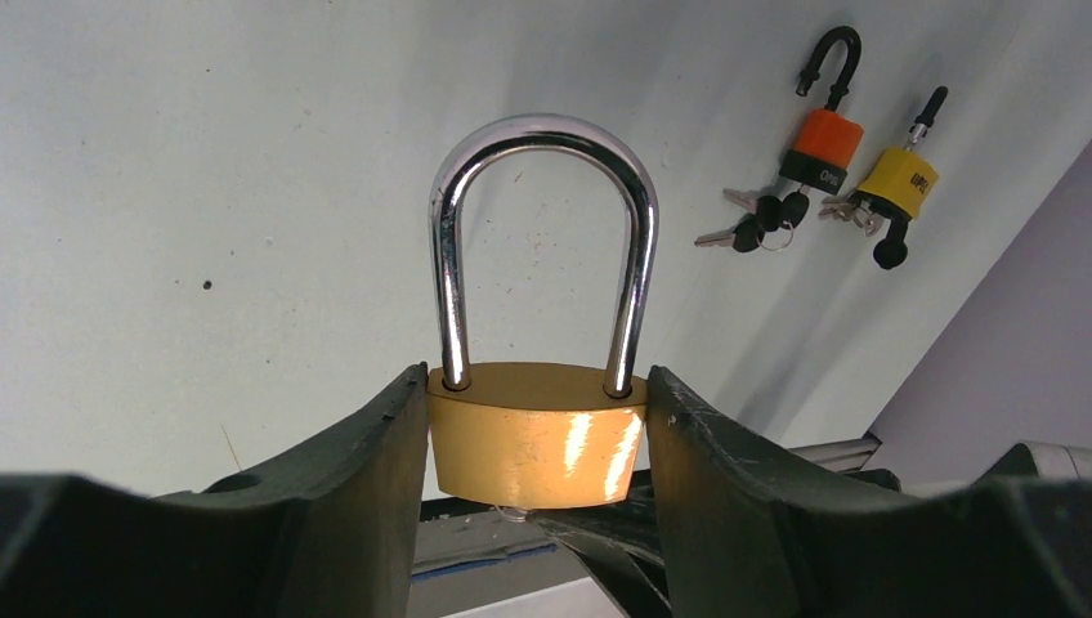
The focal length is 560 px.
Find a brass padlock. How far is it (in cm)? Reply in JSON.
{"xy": [536, 430], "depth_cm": 13.6}
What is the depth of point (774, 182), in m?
0.34
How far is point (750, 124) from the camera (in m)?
0.31
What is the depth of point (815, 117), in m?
0.32
